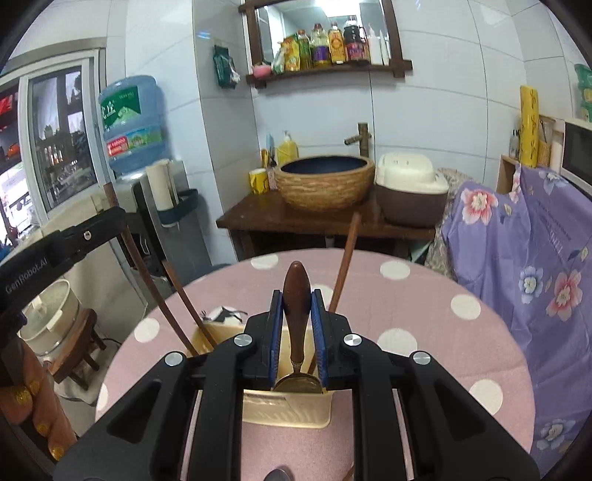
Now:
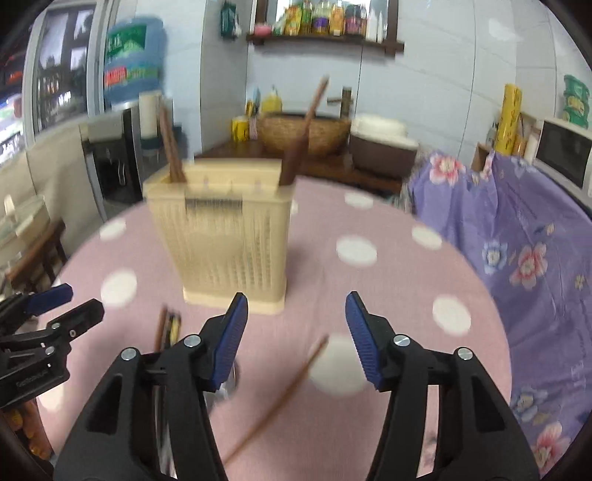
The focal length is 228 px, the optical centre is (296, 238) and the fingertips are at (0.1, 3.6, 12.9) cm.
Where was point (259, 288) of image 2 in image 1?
[306, 417]
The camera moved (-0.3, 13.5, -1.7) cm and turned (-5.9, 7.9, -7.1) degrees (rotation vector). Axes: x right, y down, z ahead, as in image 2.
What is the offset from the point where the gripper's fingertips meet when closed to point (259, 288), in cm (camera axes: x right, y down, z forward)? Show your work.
Match in image 1: (306, 417)
Lens distortion: too large to triangulate
Estimated depth ≈ 24.5 cm
Right of the camera ≈ -4.1 cm
Down from the camera ≈ 5.5 cm
From the fingertips = (right, down, depth) − fingertips = (-4.1, 5.5, 24.5) − (0.1, 3.6, 12.9) = (-4.2, 1.9, 11.6) cm
Would the fingertips close on that exact spot? no
